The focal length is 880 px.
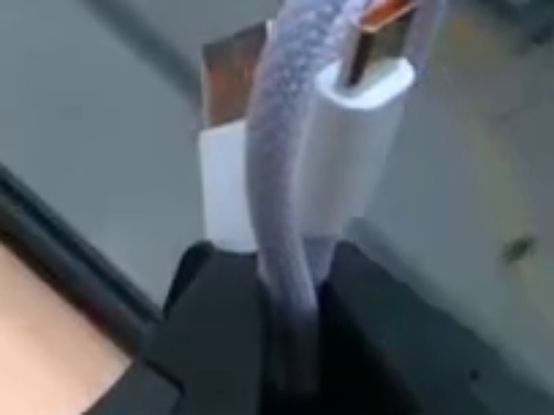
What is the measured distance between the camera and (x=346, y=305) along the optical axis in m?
0.091

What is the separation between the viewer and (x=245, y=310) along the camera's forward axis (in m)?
0.093

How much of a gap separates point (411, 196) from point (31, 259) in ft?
6.408

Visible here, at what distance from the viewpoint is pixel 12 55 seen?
1.604 metres

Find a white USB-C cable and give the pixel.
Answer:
(340, 28)

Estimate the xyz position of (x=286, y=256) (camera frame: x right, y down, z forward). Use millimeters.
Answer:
(1, 5, 90)

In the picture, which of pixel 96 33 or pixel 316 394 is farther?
pixel 96 33

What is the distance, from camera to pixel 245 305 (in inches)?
3.76

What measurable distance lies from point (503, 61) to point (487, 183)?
59.9 cm

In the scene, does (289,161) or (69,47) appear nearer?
(289,161)

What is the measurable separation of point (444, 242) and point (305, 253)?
7.336ft

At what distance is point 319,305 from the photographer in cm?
9.6

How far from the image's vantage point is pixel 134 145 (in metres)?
1.701

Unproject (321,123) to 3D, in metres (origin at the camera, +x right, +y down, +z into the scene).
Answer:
(0.004, -0.009, 0.094)

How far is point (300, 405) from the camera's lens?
92 mm

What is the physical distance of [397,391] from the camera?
0.246ft

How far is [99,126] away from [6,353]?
1320 mm
